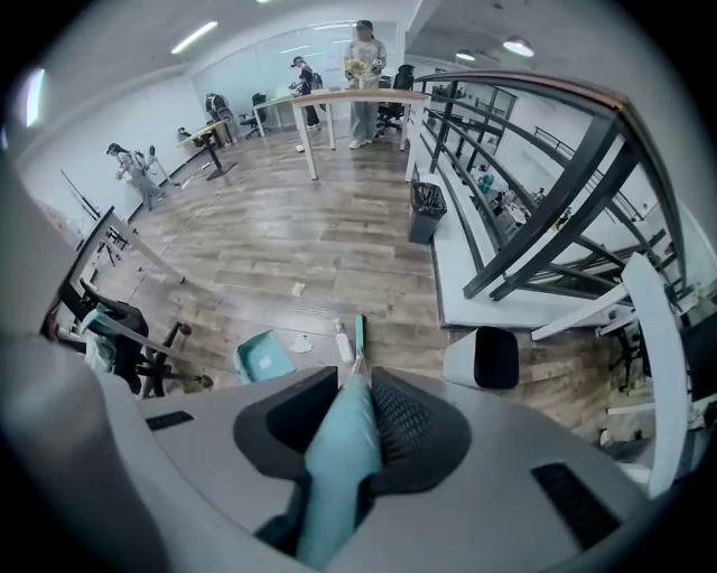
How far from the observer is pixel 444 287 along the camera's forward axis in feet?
1.933

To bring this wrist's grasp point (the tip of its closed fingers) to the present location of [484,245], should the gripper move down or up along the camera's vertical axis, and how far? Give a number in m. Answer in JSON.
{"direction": "up", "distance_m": 0.240}

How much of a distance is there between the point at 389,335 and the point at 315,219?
0.697 meters

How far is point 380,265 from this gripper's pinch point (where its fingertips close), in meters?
0.629

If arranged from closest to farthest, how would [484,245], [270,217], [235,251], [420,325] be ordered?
[420,325] → [484,245] → [235,251] → [270,217]

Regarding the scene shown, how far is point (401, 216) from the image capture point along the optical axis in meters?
0.867

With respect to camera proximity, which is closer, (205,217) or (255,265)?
(255,265)

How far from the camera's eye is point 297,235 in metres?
0.820

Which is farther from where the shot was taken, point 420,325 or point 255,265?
point 255,265

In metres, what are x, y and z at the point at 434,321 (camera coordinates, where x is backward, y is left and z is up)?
(-0.580, -0.282, -0.136)

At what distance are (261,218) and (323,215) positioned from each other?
0.389 metres

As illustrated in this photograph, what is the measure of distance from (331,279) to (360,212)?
44.7cm

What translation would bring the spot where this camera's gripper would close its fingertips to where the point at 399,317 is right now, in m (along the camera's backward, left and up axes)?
(-0.489, -0.160, -0.065)

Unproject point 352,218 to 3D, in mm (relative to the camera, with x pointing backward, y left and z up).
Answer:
(-865, 24, 351)

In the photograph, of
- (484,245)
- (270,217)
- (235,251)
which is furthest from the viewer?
(270,217)

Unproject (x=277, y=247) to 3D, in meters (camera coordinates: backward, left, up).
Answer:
(-0.785, 0.395, 0.183)

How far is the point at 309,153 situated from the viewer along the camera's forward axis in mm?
903

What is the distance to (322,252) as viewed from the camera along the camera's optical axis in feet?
2.495

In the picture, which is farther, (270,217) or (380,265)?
(270,217)

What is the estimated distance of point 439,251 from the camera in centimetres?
67.2

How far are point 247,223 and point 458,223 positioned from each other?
1.200 m

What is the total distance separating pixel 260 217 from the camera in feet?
2.989

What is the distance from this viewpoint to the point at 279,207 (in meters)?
0.946

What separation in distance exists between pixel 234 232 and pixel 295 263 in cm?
52.3

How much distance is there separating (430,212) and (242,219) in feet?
3.507

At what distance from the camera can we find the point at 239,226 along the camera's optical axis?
887 millimetres

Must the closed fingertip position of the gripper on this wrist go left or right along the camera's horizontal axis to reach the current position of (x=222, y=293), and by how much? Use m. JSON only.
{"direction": "left", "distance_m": 0.622}
